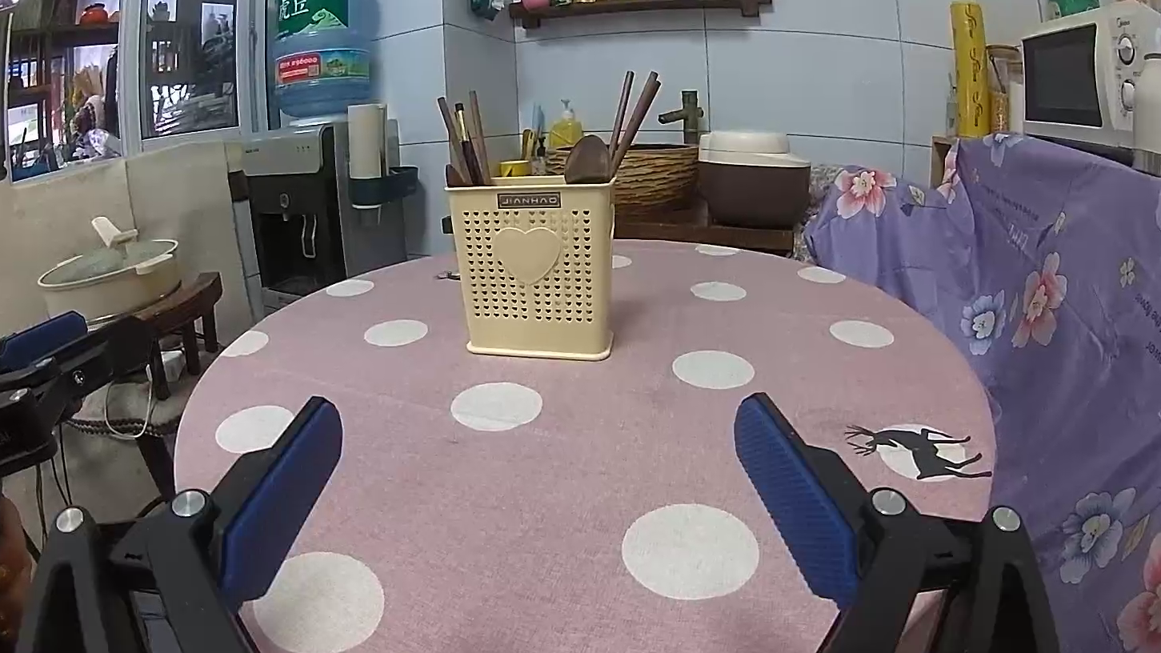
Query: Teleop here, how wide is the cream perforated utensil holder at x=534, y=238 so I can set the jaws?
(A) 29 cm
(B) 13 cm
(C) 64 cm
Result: B
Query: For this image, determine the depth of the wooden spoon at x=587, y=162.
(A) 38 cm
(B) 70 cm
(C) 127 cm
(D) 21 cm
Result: A
